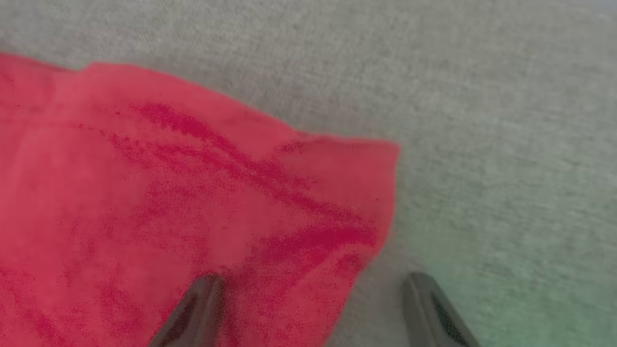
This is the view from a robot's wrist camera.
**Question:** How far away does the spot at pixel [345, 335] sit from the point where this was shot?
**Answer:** Around 115 mm.

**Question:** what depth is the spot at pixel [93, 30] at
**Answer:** I'd say 157 mm.

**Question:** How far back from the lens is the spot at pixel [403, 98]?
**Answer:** The camera is 142 mm from the spot at pixel [403, 98].

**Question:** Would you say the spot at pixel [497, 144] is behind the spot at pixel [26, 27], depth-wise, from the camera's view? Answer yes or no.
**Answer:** No

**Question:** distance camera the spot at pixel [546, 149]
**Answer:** 134 mm.

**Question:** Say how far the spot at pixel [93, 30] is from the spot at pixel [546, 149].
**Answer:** It comes to 151 mm.

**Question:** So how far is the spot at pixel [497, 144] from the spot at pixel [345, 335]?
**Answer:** About 72 mm, straight-line.

